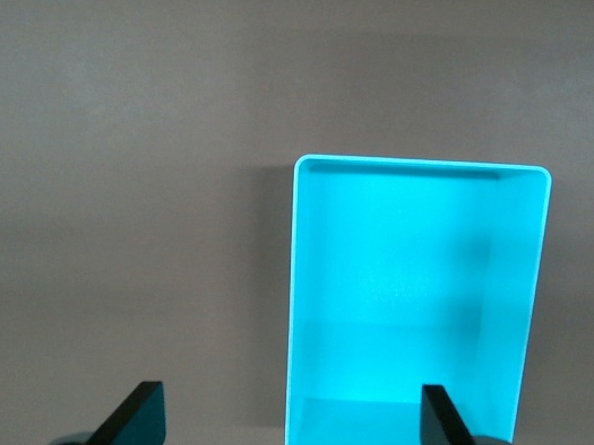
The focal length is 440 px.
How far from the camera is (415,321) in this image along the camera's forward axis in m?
0.513

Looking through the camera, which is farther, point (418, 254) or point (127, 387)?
point (127, 387)

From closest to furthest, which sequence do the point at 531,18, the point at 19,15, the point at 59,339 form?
the point at 531,18
the point at 19,15
the point at 59,339

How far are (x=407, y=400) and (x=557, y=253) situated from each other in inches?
9.89

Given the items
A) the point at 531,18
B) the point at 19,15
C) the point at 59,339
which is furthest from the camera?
the point at 59,339

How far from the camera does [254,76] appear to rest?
19.00 inches

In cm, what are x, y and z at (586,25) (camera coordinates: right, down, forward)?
(31.0, -21.2, 45.2)

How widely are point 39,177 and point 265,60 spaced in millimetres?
289

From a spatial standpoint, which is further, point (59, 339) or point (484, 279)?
point (59, 339)

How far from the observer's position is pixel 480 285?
0.501m

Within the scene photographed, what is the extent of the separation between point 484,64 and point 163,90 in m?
0.351

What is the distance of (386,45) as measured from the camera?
1.538 ft

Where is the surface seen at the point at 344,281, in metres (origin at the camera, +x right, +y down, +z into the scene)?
(0.056, 0.070, 0.513)

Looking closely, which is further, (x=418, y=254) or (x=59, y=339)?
(x=59, y=339)

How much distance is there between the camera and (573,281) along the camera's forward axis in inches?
19.31

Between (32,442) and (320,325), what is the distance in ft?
1.308

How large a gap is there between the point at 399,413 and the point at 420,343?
0.087 meters

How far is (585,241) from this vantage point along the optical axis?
19.02 inches

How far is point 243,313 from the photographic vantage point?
522 mm

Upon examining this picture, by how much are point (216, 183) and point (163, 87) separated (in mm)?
118

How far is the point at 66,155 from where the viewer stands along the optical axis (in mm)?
509

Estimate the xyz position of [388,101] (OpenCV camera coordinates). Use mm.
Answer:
(101, -133, 477)

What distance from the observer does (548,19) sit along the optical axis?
0.454m
